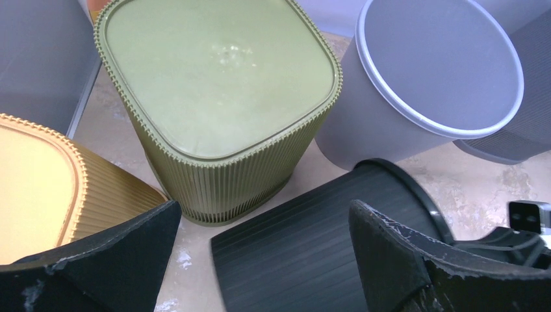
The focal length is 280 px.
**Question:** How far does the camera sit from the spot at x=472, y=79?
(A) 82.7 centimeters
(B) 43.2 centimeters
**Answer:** (B)

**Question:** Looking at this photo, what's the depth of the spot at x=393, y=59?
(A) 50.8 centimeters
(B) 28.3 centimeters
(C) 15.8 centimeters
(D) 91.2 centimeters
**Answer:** (A)

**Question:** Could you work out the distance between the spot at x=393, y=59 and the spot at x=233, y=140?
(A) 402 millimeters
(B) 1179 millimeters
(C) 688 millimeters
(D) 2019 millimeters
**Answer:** (A)

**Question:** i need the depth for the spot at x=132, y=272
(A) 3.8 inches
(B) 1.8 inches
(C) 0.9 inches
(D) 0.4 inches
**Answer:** (A)

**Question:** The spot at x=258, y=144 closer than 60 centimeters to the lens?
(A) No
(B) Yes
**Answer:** (B)

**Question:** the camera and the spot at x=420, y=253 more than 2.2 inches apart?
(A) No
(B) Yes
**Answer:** (B)

